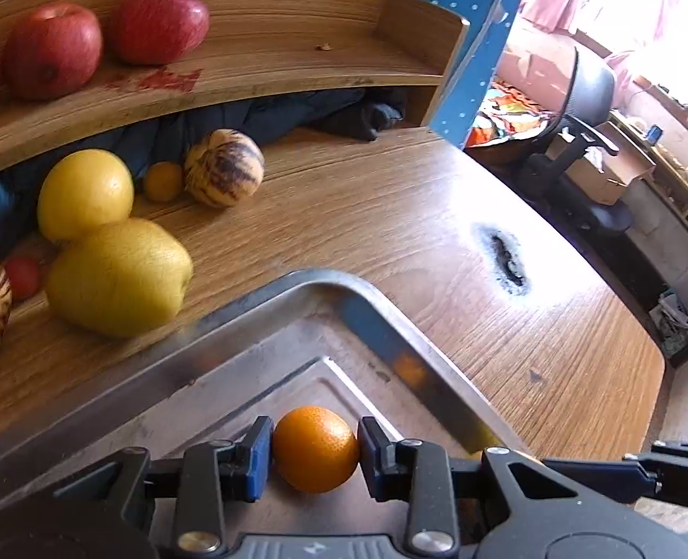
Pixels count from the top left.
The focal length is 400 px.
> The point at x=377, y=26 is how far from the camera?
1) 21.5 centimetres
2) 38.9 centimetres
2) 38.9 centimetres
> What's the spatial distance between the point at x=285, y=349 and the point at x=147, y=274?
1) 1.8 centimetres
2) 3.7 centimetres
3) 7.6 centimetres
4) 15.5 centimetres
3) 7.6 centimetres
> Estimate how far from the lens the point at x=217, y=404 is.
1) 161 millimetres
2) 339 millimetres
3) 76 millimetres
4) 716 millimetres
1) 161 millimetres
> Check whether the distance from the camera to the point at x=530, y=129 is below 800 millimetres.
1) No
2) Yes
1) No
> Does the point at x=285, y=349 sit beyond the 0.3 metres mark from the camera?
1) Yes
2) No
2) No
